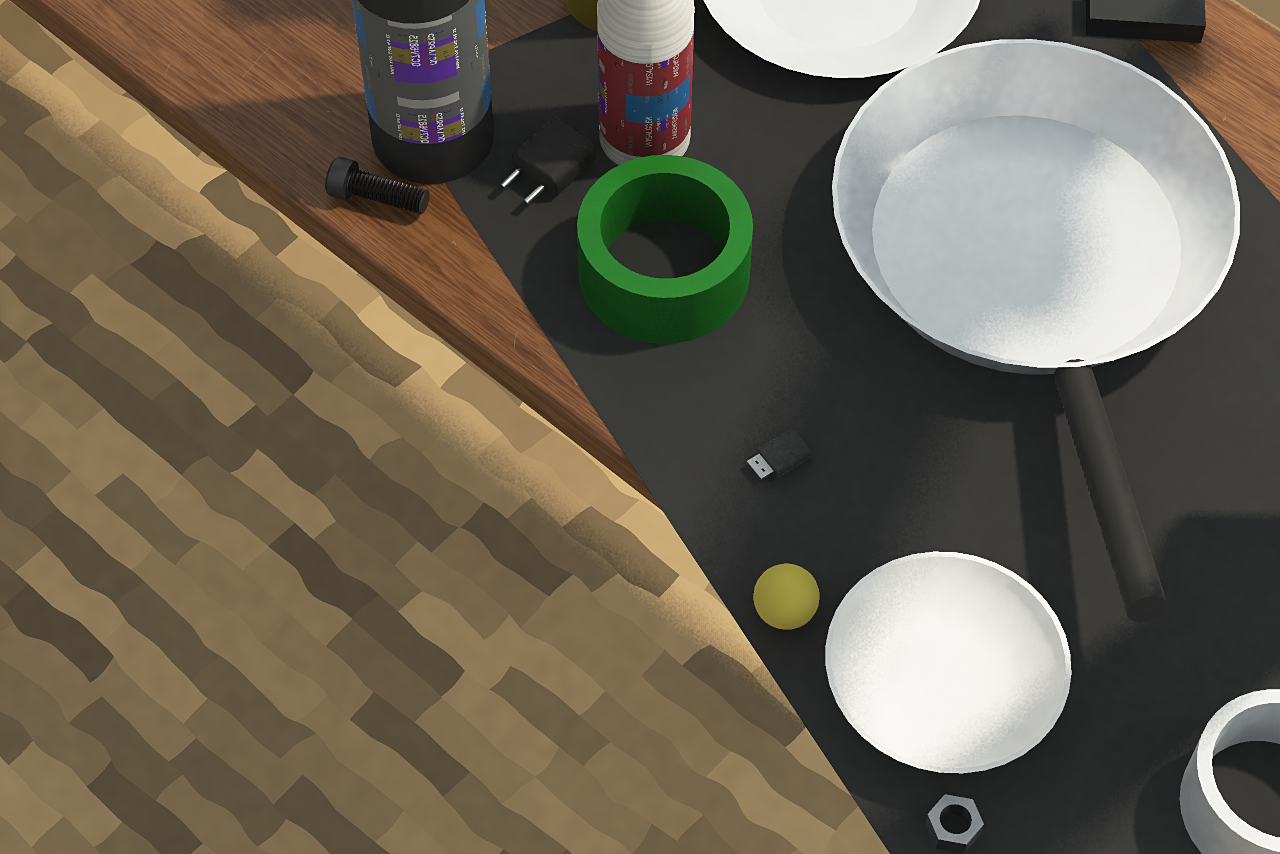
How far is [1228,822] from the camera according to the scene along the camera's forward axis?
4.207 ft

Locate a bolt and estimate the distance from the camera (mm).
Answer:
(372, 187), 1528 mm

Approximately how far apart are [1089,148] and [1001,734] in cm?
40.5

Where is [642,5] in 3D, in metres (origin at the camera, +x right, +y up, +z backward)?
(0.001, 0.240, -1.438)

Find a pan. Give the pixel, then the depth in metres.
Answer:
[1042,231], 1.528 metres

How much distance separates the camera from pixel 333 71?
62.84 inches

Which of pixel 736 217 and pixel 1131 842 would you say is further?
pixel 736 217

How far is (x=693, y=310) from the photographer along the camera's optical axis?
4.804 ft

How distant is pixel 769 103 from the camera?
158.3 cm

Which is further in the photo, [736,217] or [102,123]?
[102,123]

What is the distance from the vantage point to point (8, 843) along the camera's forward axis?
7.091 ft

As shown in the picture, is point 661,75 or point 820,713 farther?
point 661,75

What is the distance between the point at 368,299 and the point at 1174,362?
44.58 inches

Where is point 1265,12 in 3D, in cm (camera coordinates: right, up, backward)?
(65.5, 43.4, -264.6)

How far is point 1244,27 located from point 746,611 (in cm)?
53.2

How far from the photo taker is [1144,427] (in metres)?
1.460

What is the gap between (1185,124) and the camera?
152.7 centimetres

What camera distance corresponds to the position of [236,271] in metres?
2.471

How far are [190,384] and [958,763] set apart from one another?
1244 mm
